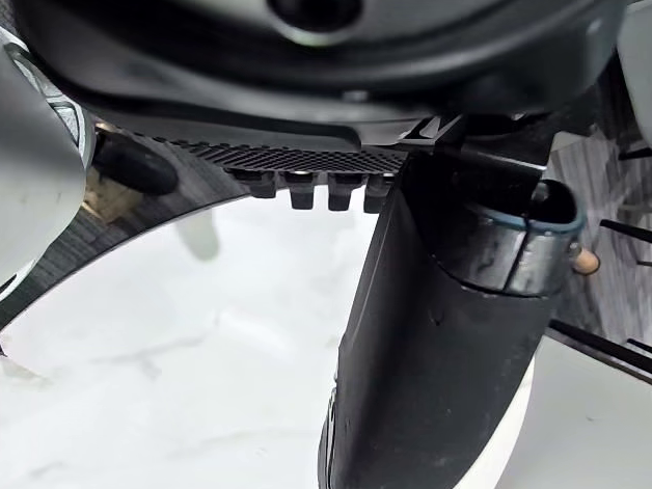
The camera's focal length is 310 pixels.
The camera sees pixel (218, 279) at a depth of 256mm.
Of the two, pixel (612, 131) and pixel (323, 290), the one nearest the camera is pixel (323, 290).
The range from the camera to pixel (382, 168) is 89mm.
The scene depth at pixel (327, 335) is 312mm.
The camera is separated from pixel (398, 58) by 40mm.
